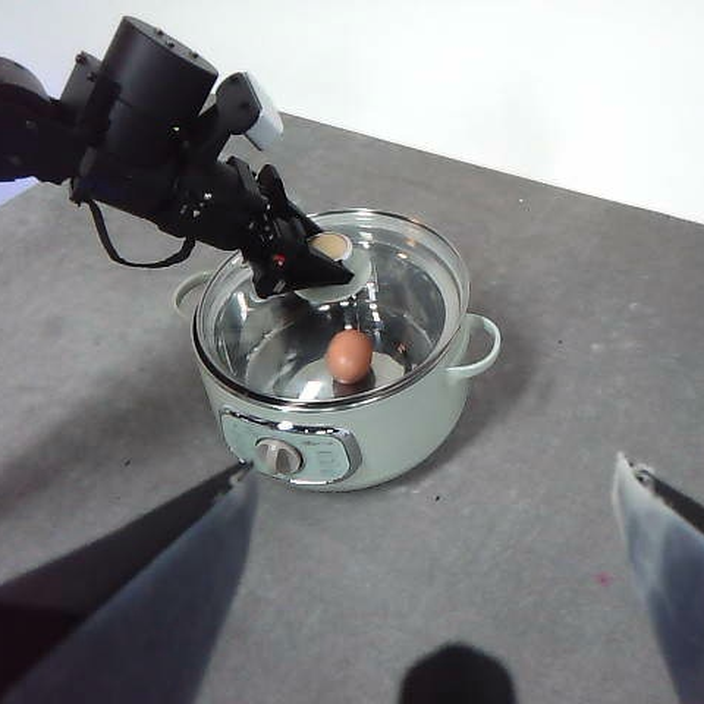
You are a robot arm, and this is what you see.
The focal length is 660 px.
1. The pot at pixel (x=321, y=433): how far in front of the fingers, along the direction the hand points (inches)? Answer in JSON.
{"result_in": 13.4}
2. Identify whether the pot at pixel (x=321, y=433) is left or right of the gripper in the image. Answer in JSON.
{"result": "left"}
